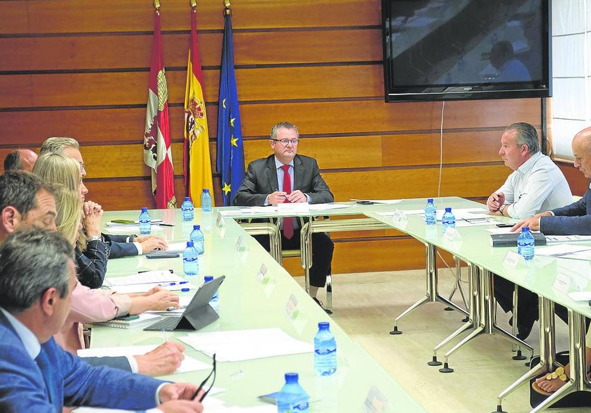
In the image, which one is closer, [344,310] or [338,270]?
[344,310]

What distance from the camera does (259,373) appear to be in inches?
90.1

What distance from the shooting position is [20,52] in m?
7.06

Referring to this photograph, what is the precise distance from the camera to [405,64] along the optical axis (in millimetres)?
7234

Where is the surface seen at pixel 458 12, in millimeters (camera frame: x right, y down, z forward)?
(1460, -1740, 7220)

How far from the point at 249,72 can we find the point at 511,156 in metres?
2.71

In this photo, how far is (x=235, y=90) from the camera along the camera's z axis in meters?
7.21

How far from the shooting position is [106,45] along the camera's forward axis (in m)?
7.13

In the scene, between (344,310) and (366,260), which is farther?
(366,260)

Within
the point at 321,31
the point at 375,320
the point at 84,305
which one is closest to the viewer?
the point at 84,305

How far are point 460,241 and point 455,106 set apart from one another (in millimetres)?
3405

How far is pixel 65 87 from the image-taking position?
7150 mm

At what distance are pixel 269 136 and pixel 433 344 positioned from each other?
296 centimetres

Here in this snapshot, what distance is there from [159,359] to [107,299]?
590mm

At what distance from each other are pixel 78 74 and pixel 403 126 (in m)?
2.99

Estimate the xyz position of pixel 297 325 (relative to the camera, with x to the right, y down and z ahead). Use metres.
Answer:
(0.01, 0.41, 2.79)

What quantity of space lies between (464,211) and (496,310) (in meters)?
0.91

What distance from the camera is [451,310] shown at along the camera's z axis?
615 cm

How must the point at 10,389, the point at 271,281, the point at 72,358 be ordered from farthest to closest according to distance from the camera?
the point at 271,281 → the point at 72,358 → the point at 10,389

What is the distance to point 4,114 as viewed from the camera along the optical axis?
7116mm

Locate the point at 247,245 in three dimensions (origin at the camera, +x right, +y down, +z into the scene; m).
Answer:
(-0.27, 0.22, 4.61)

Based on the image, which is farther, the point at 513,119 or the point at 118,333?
the point at 513,119

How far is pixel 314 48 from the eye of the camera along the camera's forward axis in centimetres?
740
